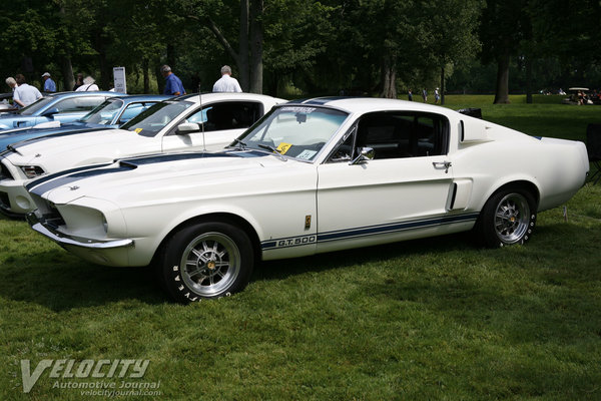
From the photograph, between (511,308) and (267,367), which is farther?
(511,308)

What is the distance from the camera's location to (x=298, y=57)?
140 feet

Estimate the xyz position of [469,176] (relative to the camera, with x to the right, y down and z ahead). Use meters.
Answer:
(1.65, -0.23, 6.15)

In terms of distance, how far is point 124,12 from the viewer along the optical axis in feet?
82.9

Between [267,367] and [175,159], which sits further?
[175,159]

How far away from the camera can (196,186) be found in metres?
4.89

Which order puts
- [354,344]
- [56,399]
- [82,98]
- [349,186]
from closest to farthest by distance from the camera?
[56,399], [354,344], [349,186], [82,98]

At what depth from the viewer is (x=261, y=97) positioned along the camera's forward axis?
8.86 metres

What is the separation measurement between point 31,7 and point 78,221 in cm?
4500

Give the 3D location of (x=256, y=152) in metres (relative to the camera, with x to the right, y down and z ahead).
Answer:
(-0.41, -0.44, 5.87)

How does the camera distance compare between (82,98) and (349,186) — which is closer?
(349,186)

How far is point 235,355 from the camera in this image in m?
4.16

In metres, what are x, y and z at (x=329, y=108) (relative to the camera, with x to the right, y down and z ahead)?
(0.27, -0.87, 5.98)

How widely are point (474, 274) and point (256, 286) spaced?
79.4 inches

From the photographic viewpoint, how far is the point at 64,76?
146 ft

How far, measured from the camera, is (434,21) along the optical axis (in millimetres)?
39531

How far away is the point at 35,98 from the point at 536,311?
45.7ft

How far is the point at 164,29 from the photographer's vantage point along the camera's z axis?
2433 centimetres

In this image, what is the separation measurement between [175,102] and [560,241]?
5294mm

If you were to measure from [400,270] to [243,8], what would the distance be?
1725 cm

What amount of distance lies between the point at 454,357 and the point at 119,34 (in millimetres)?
30647

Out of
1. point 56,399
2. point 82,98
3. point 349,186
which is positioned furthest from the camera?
point 82,98

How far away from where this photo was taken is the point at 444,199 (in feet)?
19.9
